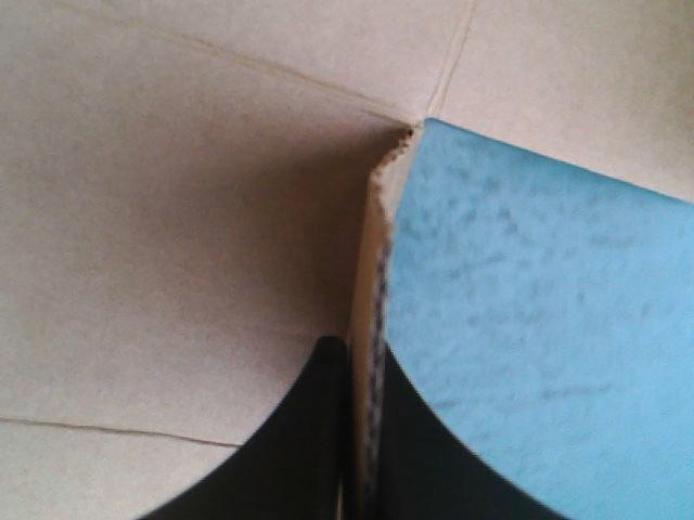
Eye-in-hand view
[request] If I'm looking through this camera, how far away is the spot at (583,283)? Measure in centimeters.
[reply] 16.4 centimeters
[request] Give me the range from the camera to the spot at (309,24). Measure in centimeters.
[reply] 12.4 centimeters
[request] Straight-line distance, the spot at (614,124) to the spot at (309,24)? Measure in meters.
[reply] 0.089 meters
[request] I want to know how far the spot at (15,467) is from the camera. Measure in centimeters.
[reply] 13.5 centimeters
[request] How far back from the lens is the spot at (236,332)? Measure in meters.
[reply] 0.140 meters
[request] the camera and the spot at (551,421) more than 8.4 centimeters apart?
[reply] yes
